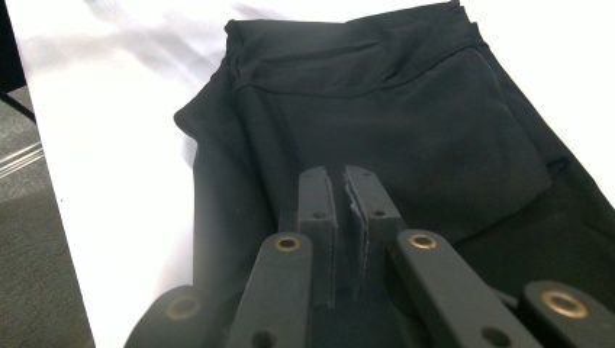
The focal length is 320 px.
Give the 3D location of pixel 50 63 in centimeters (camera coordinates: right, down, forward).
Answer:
(-22.0, -9.5, 26.8)

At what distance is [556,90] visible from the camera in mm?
205

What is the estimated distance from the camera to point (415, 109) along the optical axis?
0.654 ft

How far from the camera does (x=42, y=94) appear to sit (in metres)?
0.244

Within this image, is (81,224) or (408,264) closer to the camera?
(408,264)

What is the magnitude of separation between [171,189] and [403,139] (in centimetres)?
13.8

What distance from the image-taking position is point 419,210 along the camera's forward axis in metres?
0.159

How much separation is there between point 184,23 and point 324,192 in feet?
0.871

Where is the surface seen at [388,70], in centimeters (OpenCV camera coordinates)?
(5.6, -7.2, 21.9)

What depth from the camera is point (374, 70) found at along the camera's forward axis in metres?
0.220

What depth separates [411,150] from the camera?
0.182 meters

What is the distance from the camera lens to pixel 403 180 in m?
0.168

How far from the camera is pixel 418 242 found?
0.236ft

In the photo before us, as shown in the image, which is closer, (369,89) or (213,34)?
(369,89)

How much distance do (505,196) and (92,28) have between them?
14.26 inches

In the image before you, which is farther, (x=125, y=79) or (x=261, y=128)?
(x=125, y=79)

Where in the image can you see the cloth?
[377, 109]
